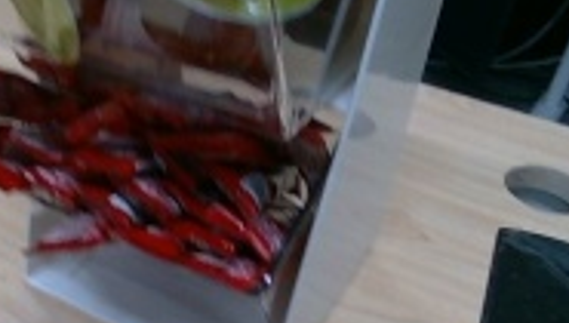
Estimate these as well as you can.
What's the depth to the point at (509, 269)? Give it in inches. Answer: approximately 3.8 in
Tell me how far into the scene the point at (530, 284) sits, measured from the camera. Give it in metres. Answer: approximately 0.092 m
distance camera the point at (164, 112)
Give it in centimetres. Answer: approximately 21.1 cm
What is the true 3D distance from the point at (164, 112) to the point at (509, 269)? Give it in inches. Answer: approximately 5.4 in
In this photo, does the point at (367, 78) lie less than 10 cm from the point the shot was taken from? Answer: no
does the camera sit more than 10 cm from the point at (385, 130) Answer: yes
